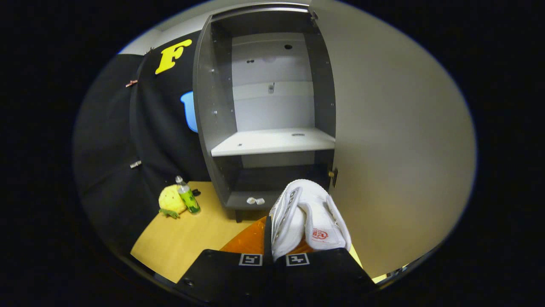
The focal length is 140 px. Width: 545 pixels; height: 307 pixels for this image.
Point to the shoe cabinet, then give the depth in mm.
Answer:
[264, 106], 563 mm

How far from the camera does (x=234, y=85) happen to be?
0.514 meters

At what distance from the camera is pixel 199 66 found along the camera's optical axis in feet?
0.817

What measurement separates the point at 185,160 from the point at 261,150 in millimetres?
761

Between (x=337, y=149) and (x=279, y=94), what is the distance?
365 millimetres

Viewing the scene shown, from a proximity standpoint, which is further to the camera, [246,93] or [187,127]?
[187,127]

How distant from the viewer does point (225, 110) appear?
18.22 inches

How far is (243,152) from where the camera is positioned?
15.24 inches

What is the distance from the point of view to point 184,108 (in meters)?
0.715

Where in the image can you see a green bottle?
(188, 196)

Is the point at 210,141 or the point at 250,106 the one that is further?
the point at 250,106

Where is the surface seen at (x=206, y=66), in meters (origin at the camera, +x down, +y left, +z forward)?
(-0.311, 0.205, 0.282)

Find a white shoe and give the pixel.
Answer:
[308,217]

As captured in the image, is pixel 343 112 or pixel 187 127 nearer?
pixel 343 112

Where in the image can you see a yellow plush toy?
(171, 201)

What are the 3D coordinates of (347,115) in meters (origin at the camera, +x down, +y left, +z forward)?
(-0.119, -0.169, 0.285)

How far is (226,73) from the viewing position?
1.429ft

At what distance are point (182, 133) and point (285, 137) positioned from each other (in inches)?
29.45

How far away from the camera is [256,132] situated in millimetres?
554

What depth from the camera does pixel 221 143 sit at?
17.36 inches

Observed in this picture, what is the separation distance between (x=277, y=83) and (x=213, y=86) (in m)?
0.282

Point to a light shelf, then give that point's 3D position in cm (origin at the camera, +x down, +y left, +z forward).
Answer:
(272, 141), at (-6.0, 1.1, 42.2)

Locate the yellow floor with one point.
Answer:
(187, 243)
